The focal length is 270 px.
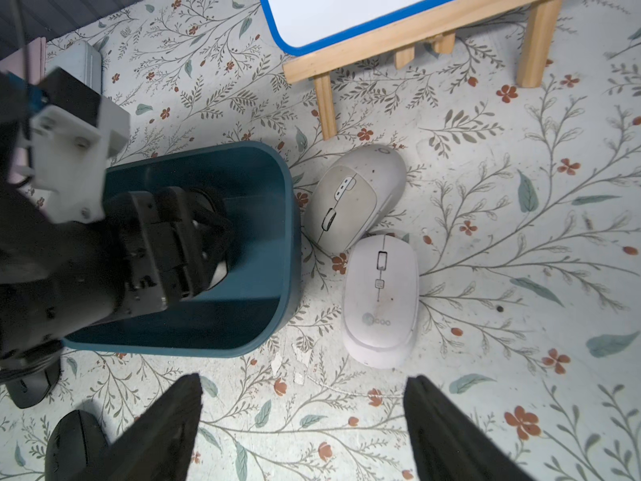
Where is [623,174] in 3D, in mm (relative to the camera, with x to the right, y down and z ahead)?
(229, -47, 218)

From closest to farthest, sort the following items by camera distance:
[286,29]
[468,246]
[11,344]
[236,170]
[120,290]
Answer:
[11,344] < [120,290] < [286,29] < [468,246] < [236,170]

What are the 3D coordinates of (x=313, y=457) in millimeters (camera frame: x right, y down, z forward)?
(-6, 164, 221)

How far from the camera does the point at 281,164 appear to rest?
215mm

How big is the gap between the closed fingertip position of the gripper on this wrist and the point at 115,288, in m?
0.125

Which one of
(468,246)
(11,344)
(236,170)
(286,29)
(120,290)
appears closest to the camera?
(11,344)

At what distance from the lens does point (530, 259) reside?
21.9 cm

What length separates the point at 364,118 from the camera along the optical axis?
0.283 meters

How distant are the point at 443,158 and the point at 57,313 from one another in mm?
290

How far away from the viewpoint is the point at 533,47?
220mm

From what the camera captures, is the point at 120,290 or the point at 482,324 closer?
the point at 120,290

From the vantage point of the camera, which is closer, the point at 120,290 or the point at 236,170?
the point at 120,290

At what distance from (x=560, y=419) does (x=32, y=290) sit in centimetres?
31.2

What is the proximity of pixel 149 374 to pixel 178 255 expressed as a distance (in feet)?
0.617

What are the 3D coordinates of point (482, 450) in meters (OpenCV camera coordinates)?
(0.037, 0.045, 0.065)

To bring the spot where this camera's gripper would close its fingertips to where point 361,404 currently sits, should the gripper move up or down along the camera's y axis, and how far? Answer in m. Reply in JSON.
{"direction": "down", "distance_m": 0.074}

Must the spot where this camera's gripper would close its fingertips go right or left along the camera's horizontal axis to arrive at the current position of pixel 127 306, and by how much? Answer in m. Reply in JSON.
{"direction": "left", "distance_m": 0.109}

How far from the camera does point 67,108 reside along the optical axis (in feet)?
0.476

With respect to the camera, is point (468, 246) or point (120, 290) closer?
point (120, 290)

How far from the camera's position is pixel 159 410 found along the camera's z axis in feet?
0.234

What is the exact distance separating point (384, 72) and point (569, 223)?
0.691 ft

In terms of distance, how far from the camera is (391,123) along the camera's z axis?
0.900 ft

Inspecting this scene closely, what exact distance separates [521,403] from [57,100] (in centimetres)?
34.5

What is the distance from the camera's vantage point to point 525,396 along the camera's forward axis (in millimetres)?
200

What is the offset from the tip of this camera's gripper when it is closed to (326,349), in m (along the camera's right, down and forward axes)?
(0.010, 0.040, 0.143)

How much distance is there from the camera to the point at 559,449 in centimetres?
19.0

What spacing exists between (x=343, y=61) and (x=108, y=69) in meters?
0.439
